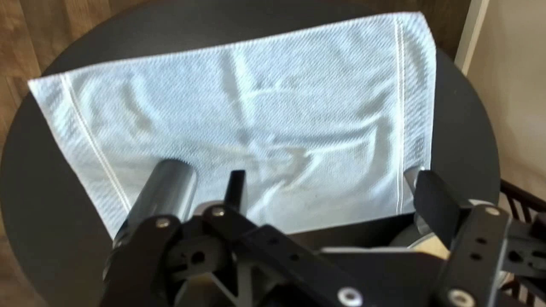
Estimate the camera's range to the spot at 53,184.
a. 27 cm b. 58 cm c. 124 cm d. 13 cm
b.
Identify the one closer to the camera: the spot at 272,260 or the spot at 185,139.
a. the spot at 185,139 b. the spot at 272,260
b.
What's the z-distance of the spot at 3,248 from the camera?
a. 84 cm b. 151 cm c. 273 cm
b.
how far away is the spot at 78,234 from the camera in this shot
a. 63 cm b. 29 cm
a.
